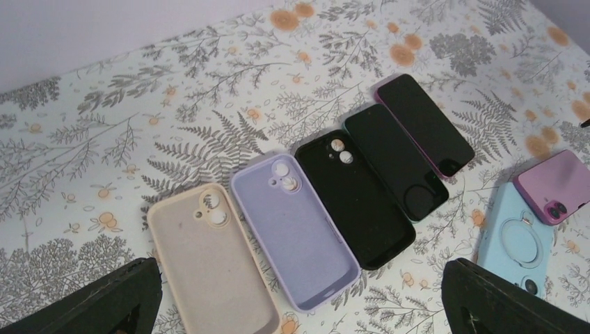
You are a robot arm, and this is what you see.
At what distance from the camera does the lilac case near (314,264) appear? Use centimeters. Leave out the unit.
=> 29.7
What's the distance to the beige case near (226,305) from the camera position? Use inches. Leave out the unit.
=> 10.6
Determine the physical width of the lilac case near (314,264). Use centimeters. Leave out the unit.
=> 7.6
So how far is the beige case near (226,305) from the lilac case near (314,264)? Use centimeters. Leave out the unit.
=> 9.0
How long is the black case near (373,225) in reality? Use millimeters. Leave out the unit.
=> 154
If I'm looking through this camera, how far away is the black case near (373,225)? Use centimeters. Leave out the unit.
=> 32.6
